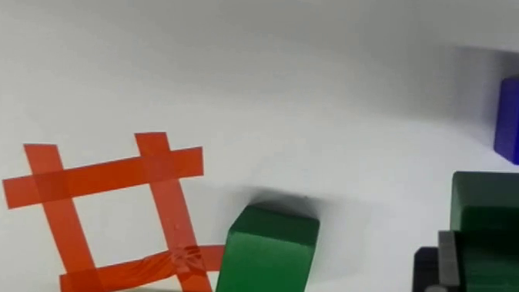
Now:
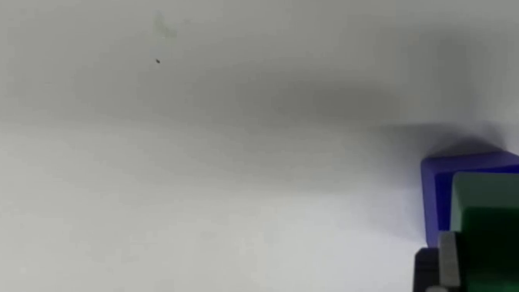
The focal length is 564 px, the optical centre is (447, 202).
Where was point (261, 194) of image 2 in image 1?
[373, 85]
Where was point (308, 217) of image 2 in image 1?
[406, 110]
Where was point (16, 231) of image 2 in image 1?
[182, 82]
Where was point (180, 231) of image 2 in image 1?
[306, 104]
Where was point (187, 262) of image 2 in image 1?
[307, 130]
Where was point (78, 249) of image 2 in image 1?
[225, 104]
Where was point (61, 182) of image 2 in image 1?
[223, 48]
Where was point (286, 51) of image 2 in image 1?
out of view
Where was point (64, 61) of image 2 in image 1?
out of view
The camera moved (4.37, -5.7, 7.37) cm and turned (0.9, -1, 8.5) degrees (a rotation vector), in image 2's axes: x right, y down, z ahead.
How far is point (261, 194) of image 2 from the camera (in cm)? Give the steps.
Same point in image 1: (373, 85)
Lens distortion: small
Without the rotation = (373, 85) rotated by (-0.9, 1, -8.5) degrees = (367, 106)
Disparity in x = 367 − 261 = 106 px
Pixels from centre = 367 − 447 = -80 px
Depth = (focal length × move right − pixels from centre × move ahead) / disparity = (564 × 4.37 − (-80) × 7.37) / 106 = (2464.68 − (-589.6)) / 106 = 3054.28 / 106 = 28.8 cm
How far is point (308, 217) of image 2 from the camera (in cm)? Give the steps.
Same point in image 1: (406, 110)
Lens distortion: small
Without the rotation = (406, 110) rotated by (-0.9, 1, -8.5) degrees = (403, 125)
Disparity in x = 403 − 308 = 95 px
Pixels from centre = 403 − 447 = -44 px
Depth = (focal length × move right − pixels from centre × move ahead) / disparity = (564 × 4.37 − (-44) × 7.37) / 95 = (2464.68 − (-324.28)) / 95 = 2788.96 / 95 = 29.4 cm
